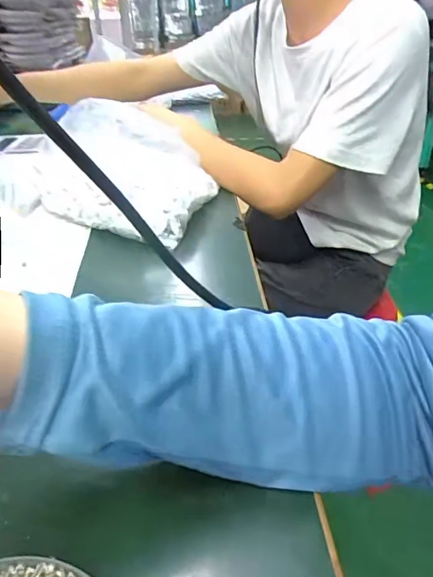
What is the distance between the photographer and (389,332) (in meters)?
0.283

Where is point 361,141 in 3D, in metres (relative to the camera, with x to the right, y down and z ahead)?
(0.205, -0.209, 0.647)

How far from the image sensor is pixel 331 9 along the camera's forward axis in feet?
2.259

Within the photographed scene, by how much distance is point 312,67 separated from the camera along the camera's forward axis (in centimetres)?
68.1

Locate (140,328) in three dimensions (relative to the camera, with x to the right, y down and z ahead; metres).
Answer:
(-0.037, 0.019, 0.220)

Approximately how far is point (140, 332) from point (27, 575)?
119mm

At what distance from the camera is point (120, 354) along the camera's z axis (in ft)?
0.697

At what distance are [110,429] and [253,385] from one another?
7.5 cm

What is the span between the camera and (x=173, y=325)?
0.226 metres

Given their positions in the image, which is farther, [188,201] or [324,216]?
[324,216]

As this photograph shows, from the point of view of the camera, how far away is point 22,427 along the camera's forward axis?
0.195 meters

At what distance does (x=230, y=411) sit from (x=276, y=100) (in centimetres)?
69.0

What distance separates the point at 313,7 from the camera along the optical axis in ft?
2.243

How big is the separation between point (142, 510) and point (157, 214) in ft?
1.141

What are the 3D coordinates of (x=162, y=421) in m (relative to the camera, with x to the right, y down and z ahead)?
(-0.026, 0.065, 0.222)

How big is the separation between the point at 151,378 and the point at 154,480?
0.084 meters

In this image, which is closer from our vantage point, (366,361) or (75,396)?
(75,396)

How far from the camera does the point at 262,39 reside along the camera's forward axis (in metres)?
0.776

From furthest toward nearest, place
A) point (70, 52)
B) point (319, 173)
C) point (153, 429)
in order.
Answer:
point (70, 52), point (319, 173), point (153, 429)

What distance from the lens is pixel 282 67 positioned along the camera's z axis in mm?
741

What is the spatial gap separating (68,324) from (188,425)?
0.080m

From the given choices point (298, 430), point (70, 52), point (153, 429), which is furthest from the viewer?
point (70, 52)

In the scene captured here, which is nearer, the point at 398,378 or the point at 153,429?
the point at 153,429
